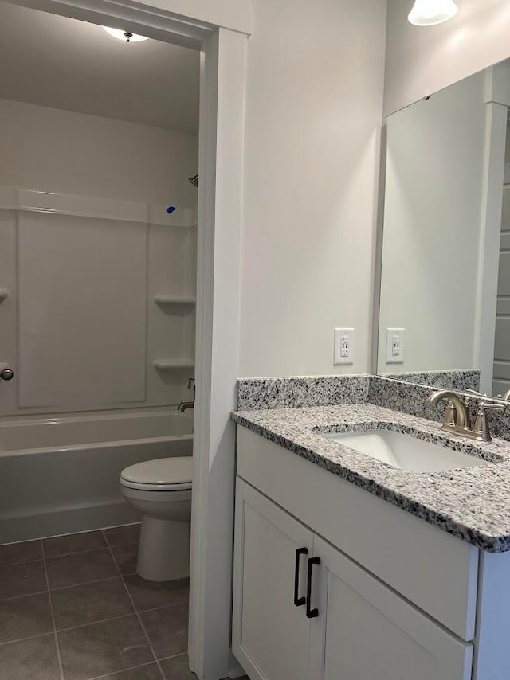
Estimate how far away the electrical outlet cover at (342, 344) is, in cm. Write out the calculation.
Endpoints: (344, 327), (343, 365)
Actual size ≈ 13.0 cm
Size in the image = √((344 - 343)² + (365 - 327)²) = 38 px
Focal length ≈ 520 px
Distance = focal length · actual size / size in the image = 520 · 13.0 / 38 = 177.9 cm
